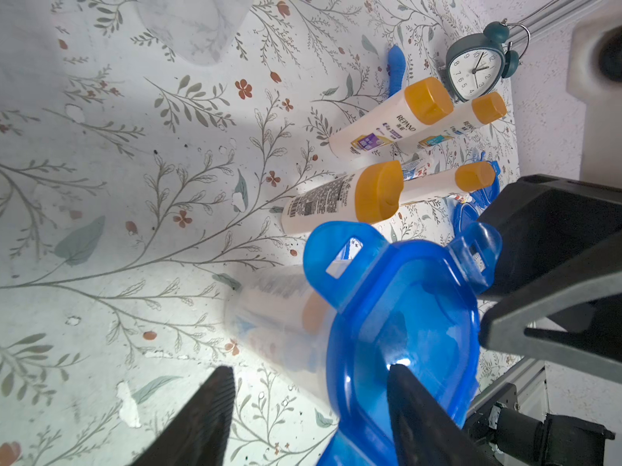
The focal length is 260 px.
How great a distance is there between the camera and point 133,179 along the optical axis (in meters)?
0.186

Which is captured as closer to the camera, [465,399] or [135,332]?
[465,399]

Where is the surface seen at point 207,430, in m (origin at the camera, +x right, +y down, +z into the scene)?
(-0.026, 0.047, 0.067)

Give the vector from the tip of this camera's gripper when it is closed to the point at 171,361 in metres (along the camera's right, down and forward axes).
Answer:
(-0.101, 0.036, 0.093)

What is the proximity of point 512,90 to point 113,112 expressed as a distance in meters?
0.881

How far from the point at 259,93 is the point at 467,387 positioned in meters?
0.255

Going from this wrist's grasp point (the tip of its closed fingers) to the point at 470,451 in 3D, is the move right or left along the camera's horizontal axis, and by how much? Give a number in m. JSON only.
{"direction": "right", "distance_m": 0.032}

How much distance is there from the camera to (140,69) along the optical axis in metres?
0.193

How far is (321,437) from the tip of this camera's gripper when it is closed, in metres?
0.203

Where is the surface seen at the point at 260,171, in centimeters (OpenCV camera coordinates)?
(-4.6, -5.3, 23.9)

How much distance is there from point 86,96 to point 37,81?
2.3cm

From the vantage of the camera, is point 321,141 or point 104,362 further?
point 321,141

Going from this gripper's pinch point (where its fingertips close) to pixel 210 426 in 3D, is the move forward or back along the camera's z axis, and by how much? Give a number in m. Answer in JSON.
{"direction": "back", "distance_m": 0.026}

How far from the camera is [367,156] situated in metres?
0.316

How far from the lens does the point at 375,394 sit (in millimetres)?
91

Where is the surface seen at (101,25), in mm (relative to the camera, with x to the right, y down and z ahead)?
(-144, -135, 182)

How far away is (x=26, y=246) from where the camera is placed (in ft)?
0.510

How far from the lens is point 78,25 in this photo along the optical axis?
17.5 cm

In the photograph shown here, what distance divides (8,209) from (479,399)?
57.0 cm

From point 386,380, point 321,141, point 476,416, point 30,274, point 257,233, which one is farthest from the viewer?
point 476,416

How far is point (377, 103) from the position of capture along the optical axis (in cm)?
33.6

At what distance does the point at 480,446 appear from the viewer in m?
0.394

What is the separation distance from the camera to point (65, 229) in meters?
0.165

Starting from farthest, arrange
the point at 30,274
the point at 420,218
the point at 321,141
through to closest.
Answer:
1. the point at 420,218
2. the point at 321,141
3. the point at 30,274

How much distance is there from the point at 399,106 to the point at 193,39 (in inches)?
6.97

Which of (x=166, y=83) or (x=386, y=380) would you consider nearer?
(x=386, y=380)

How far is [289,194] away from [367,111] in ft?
0.525
